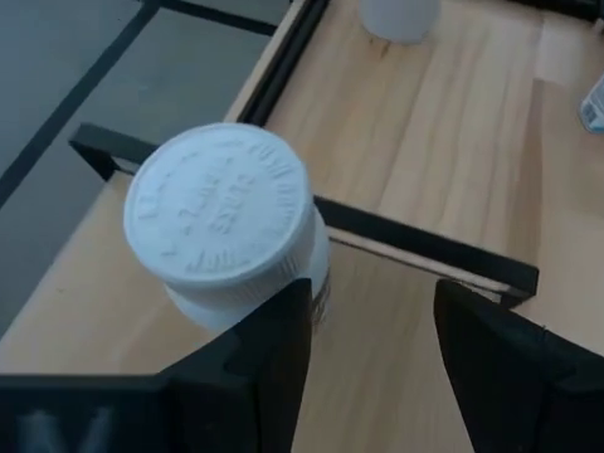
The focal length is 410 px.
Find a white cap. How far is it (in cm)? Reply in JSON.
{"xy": [219, 224], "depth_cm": 9.1}
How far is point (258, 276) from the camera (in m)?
0.089
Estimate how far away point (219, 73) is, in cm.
153.3
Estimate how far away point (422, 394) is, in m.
0.164
